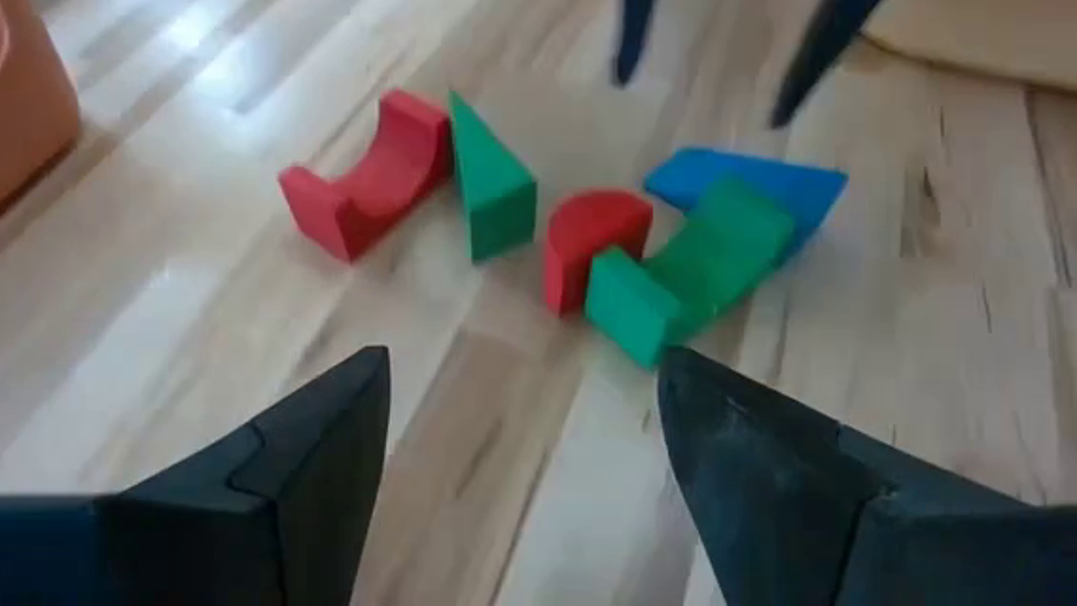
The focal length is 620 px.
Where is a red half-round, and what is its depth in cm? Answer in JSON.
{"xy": [591, 235], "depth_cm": 18.8}
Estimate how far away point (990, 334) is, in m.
0.194
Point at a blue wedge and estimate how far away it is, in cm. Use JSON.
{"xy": [797, 188], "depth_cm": 20.5}
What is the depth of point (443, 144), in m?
0.229
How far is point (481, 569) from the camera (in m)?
0.161
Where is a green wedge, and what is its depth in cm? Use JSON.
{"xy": [491, 178], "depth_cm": 20.4}
